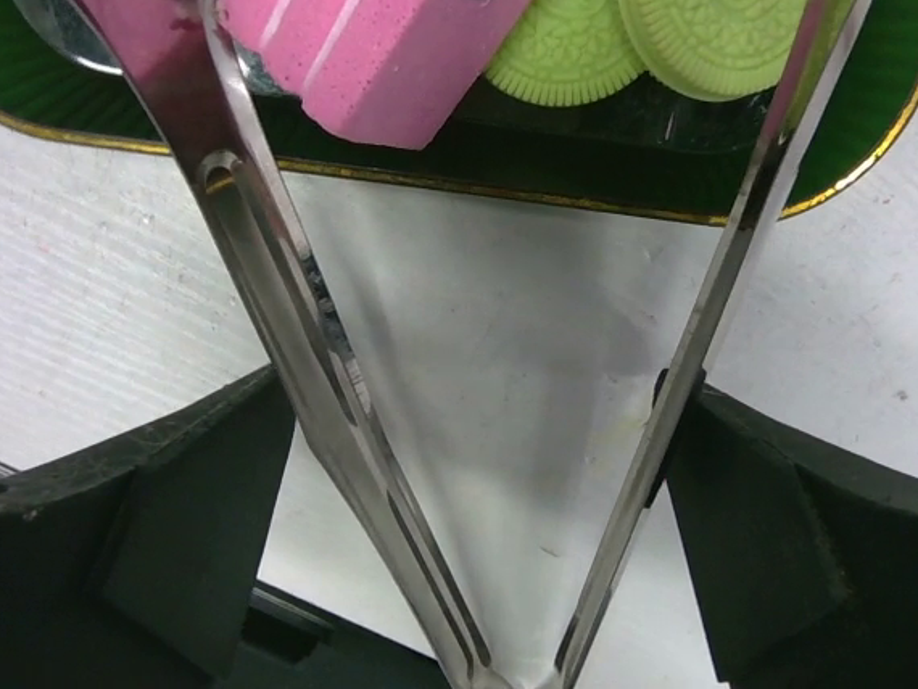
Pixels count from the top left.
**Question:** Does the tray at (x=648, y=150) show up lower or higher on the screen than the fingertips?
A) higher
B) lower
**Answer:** A) higher

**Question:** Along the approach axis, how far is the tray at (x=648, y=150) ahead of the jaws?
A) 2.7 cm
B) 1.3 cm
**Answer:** A) 2.7 cm

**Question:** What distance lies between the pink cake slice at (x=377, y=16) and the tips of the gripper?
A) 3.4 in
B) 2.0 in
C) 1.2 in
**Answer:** A) 3.4 in

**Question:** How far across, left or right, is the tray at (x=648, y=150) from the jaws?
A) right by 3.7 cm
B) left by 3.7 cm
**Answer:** A) right by 3.7 cm

